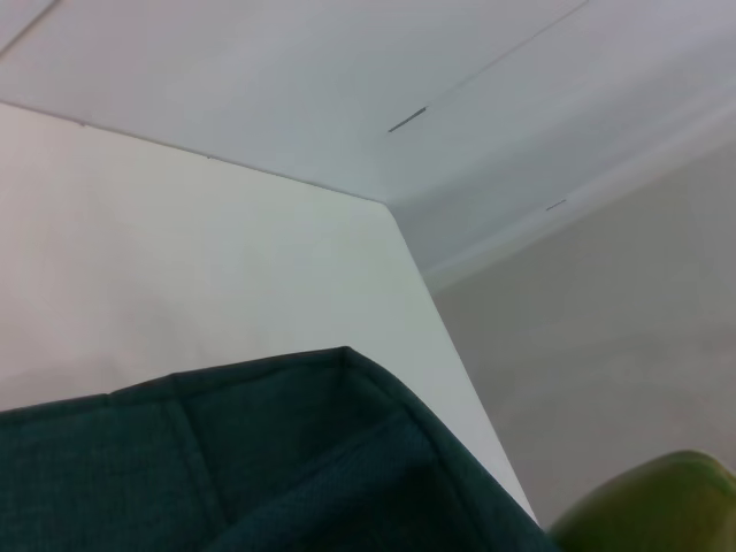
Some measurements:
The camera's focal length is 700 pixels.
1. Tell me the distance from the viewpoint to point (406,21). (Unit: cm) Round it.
The depth is 51cm.
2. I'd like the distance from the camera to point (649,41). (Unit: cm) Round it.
Depth: 73cm.
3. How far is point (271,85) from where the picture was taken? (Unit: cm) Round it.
It's about 53cm away.
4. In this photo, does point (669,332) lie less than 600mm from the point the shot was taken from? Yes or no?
no
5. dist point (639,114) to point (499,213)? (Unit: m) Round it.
Around 0.30m.
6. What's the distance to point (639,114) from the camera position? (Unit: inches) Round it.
About 38in from the camera.
